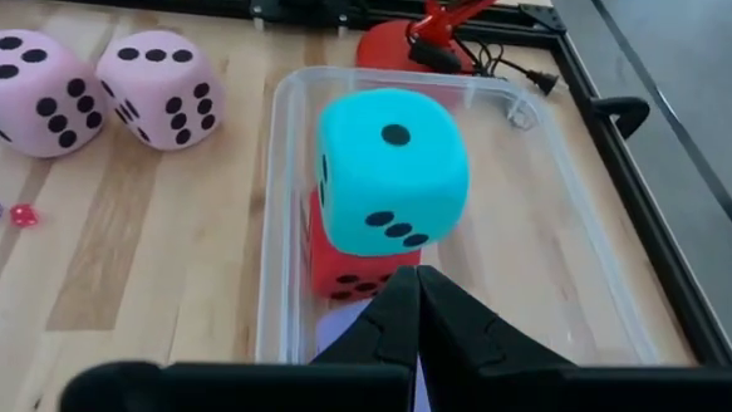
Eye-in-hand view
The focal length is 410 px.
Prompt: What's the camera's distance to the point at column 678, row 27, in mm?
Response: 2443 millimetres

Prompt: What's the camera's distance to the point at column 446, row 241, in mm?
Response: 391 millimetres

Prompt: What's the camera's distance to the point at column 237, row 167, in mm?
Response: 404 millimetres

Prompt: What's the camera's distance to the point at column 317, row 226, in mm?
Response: 285 millimetres

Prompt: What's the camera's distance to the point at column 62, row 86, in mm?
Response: 345 millimetres

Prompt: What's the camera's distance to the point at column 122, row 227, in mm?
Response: 353 millimetres

